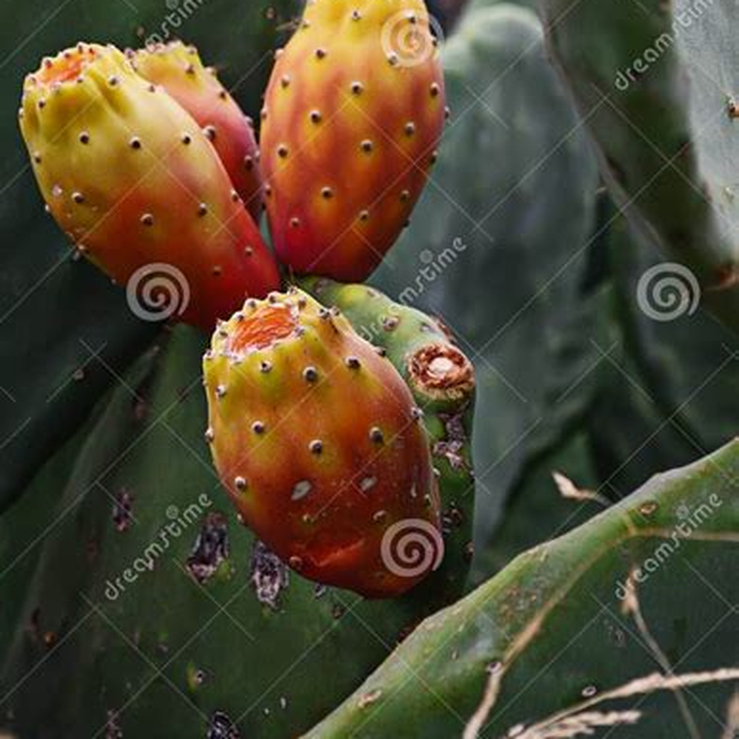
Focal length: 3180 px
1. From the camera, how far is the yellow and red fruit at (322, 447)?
around 27.8 inches
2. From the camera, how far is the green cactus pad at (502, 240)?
around 39.2 inches
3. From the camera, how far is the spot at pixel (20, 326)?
around 34.1 inches
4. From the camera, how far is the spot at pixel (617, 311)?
around 38.9 inches
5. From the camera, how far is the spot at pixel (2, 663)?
around 34.9 inches
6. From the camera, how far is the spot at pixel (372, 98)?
around 30.5 inches
